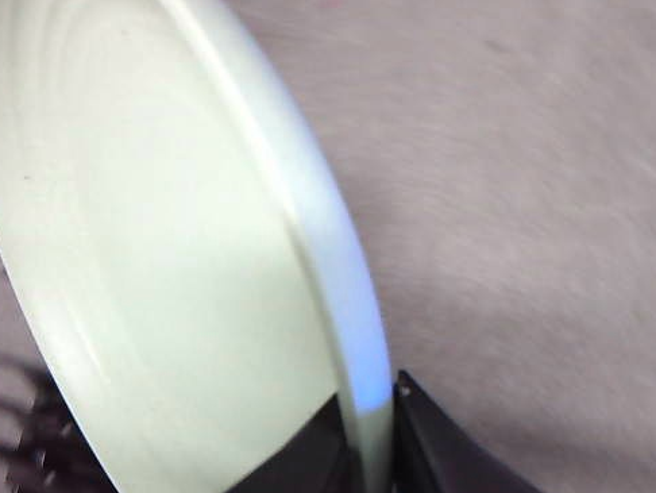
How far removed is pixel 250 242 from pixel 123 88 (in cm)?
5.8

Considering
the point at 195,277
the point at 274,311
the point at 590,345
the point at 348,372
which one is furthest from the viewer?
the point at 590,345

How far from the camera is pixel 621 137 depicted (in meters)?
0.278

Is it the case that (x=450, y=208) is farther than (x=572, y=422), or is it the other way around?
(x=450, y=208)

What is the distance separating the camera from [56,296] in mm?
234

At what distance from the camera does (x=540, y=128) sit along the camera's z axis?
11.84 inches

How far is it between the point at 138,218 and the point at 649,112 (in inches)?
8.95

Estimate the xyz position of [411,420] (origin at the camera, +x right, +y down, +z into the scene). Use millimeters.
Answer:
(14, 30, 102)

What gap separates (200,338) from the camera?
0.189 meters

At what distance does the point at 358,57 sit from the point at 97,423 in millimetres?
265

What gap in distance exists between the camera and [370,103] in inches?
14.57

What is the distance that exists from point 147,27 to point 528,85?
22.1cm

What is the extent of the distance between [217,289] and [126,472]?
91 millimetres

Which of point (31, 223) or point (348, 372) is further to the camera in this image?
point (31, 223)

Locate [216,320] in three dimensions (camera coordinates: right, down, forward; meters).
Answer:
(-0.031, 0.021, 0.176)

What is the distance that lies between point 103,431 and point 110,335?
0.034 meters

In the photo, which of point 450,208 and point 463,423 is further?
point 450,208

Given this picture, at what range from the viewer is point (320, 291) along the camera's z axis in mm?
92

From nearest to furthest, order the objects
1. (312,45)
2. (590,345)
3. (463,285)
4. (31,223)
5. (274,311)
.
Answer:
(274,311) → (31,223) → (590,345) → (463,285) → (312,45)

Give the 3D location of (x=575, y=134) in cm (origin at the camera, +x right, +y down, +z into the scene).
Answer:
(11.9, -5.4, 29.0)

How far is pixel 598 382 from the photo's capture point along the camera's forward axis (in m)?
0.247

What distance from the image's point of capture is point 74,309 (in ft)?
0.771

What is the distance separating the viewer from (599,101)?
0.289 metres
